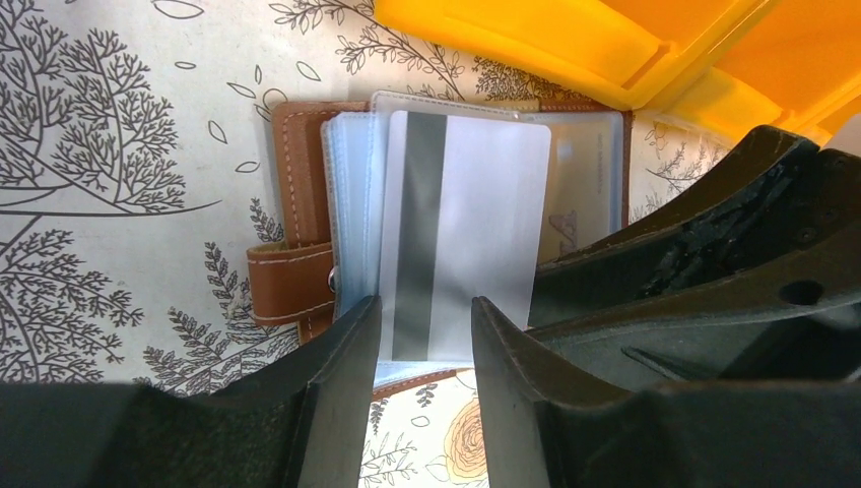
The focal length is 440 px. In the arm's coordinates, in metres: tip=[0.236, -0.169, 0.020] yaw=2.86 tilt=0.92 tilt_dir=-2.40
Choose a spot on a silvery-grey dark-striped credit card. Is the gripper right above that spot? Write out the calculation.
Silvery-grey dark-striped credit card: at (488, 225)
Going straight down, the gripper lands at: (422, 302)
Gap right in the picture: about 0.020 m
Gap up in the picture: about 0.027 m
Picture right, in the arm's axes = (cos(yaw), sin(yaw)) = (cos(2.86), sin(2.86)) = (-0.961, 0.278)
Picture up, in the arm's axes = (-sin(yaw), cos(yaw)) = (-0.278, -0.961)
Move = gap right * picture right + gap up * picture up = 0.020 * (-0.961, 0.278) + 0.027 * (-0.278, -0.961) = (-0.027, -0.020) m
New position = tip + move = (0.236, -0.169) + (-0.027, -0.020) = (0.209, -0.189) m
Distance to move = sqrt((-0.027)^2 + (-0.020)^2) = 0.034 m
Lined up (within 0.02 m)? 0.034 >= 0.02, so no
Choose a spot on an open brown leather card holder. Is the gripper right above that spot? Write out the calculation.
Open brown leather card holder: at (295, 153)
Going straight down, the gripper lands at: (422, 302)
Gap right in the picture: about -0.040 m
Gap up in the picture: about 0.050 m
Picture right, in the arm's axes = (cos(yaw), sin(yaw)) = (cos(2.86), sin(2.86)) = (-0.961, 0.278)
Picture up, in the arm's axes = (-sin(yaw), cos(yaw)) = (-0.278, -0.961)
Move = gap right * picture right + gap up * picture up = -0.040 * (-0.961, 0.278) + 0.050 * (-0.278, -0.961) = (0.025, -0.059) m
New position = tip + move = (0.236, -0.169) + (0.025, -0.059) = (0.261, -0.228) m
Distance to move = sqrt(0.025^2 + (-0.059)^2) = 0.064 m
Lined up (within 0.02 m)? 0.064 >= 0.02, so no
